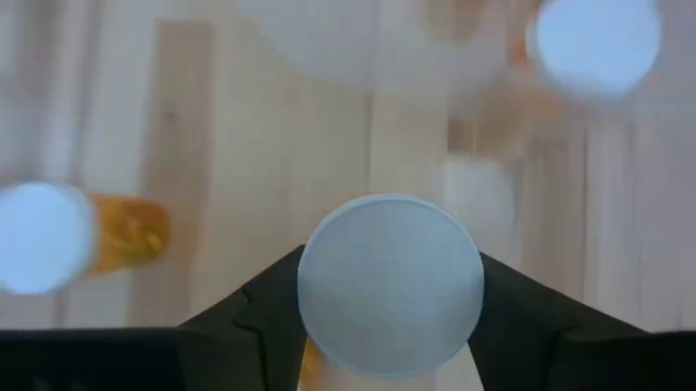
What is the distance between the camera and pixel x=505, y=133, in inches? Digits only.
8
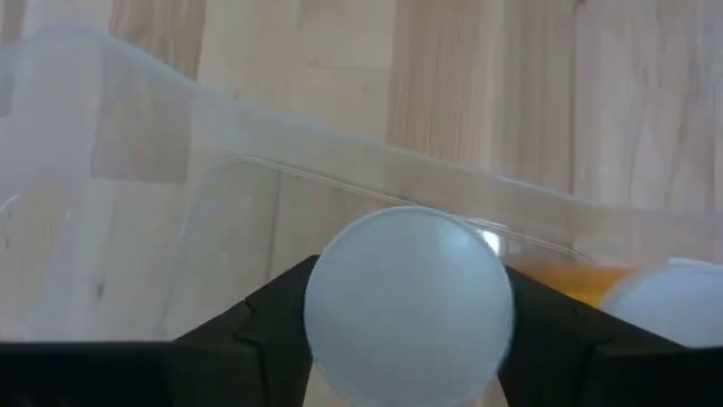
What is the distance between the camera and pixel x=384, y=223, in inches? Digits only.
3
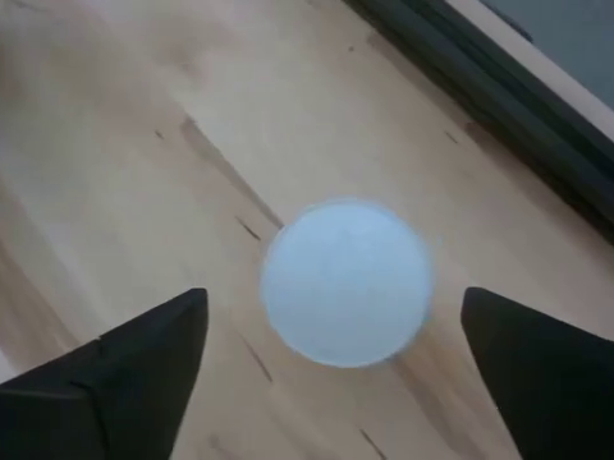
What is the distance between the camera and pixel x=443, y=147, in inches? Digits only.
7
